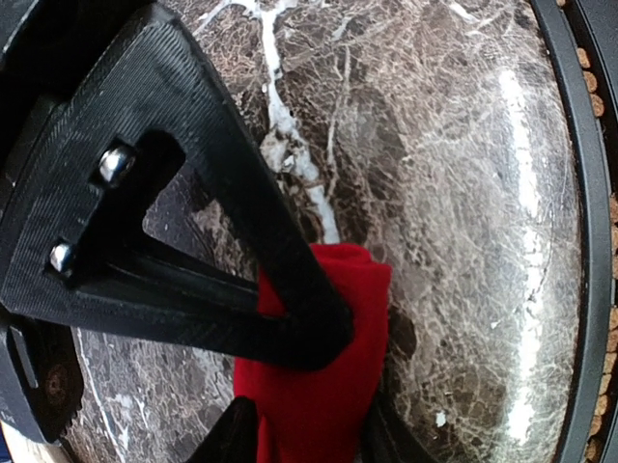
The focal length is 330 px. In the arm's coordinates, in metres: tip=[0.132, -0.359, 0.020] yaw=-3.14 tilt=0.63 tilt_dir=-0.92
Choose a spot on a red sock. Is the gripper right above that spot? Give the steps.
Red sock: at (312, 412)
Going straight down, the gripper lands at: (308, 405)
Error right in the image ~ 0.005 m
Error up in the image ~ 0.002 m
Image right, in the arm's axes = (cos(yaw), sin(yaw)) = (cos(-3.14), sin(-3.14)) = (-1.000, -0.002)
Image up, in the arm's axes = (-sin(yaw), cos(yaw)) = (0.002, -1.000)
Move = error right * image right + error up * image up = 0.005 * (-1.000, -0.002) + 0.002 * (0.002, -1.000) = (-0.005, -0.002) m
Target = tip + move = (0.132, -0.359) + (-0.005, -0.002) = (0.127, -0.361) m
Length of the move = sqrt((-0.005)**2 + (-0.002)**2) = 0.005 m
Lined up (within 0.02 m)? 0.005 < 0.02, so yes
